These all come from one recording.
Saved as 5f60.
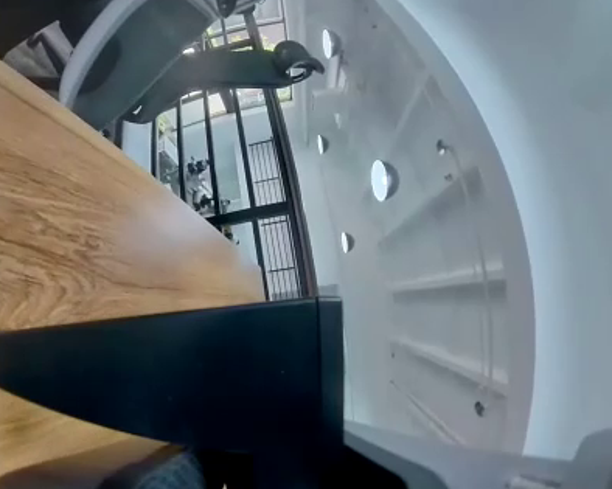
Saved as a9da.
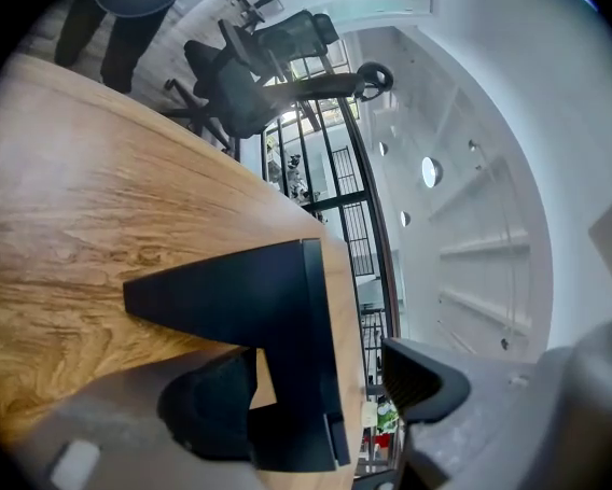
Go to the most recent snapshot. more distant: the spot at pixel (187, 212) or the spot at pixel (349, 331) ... the spot at pixel (349, 331)
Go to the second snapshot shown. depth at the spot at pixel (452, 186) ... 281 centimetres
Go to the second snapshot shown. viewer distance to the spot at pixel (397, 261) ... 452 centimetres
